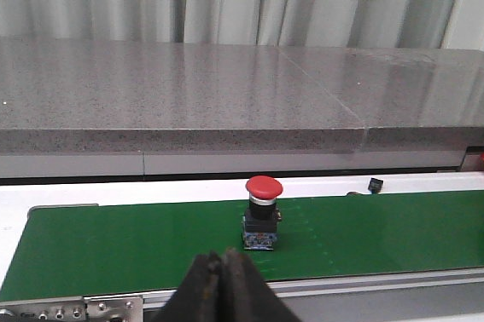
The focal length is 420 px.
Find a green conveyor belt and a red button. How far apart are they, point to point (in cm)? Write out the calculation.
Green conveyor belt: at (137, 247), depth ≈ 44.5 cm
Red button: at (264, 187), depth ≈ 42.1 cm
Offset across the image ≈ 14.7 cm
Depth offset = 44.5 - 42.1 = 2.4 cm
Distance = sqrt(offset across the image^2 + depth offset^2) = sqrt(14.7^2 + 2.4^2) = 14.9 cm
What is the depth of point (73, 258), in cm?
42.3
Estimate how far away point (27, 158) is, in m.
0.65
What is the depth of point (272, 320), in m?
0.08
